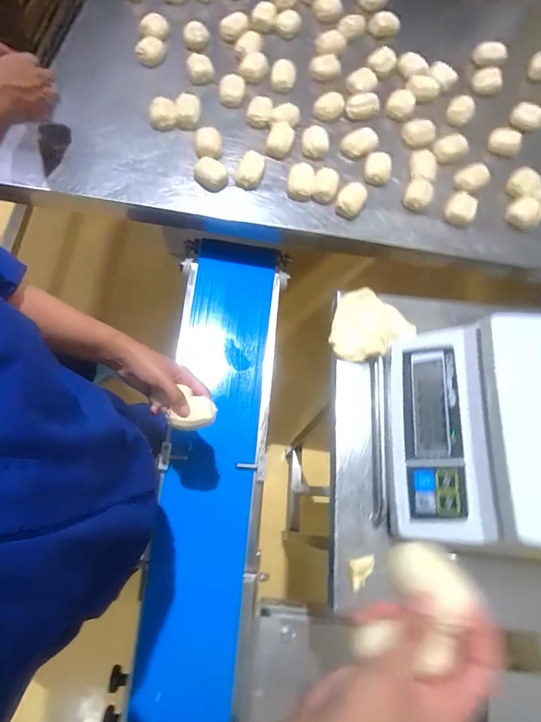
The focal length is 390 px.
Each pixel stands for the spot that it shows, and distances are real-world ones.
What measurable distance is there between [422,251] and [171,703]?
32.46 inches

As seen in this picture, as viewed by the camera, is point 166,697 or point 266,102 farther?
point 266,102

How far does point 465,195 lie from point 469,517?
1.891 feet

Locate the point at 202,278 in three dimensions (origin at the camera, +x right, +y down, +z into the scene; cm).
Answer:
(-14.2, -16.0, 80.6)

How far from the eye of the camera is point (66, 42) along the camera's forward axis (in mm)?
829

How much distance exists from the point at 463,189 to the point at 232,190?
0.418 meters

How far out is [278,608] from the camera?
636 millimetres

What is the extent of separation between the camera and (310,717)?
0.757 feet

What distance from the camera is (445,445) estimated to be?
0.448 m

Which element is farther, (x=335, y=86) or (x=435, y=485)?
(x=335, y=86)

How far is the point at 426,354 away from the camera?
0.496 meters

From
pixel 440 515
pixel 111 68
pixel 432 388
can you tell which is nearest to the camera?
pixel 440 515

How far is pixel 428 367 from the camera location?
0.491m

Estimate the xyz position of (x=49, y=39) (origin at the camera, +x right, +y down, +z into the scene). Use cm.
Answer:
(-46.0, -65.1, 83.7)

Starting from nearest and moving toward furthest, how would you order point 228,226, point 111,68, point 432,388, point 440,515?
point 440,515, point 432,388, point 228,226, point 111,68

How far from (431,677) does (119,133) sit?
2.934 feet

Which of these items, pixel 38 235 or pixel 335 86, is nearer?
pixel 38 235

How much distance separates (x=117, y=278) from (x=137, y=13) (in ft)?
1.911

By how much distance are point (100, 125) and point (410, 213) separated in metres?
0.591

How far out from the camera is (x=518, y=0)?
104.7 cm

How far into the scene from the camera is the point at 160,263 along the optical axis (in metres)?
0.840

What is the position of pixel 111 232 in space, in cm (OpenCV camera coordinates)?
(-32.2, -25.0, 78.6)

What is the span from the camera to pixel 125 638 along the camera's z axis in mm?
825
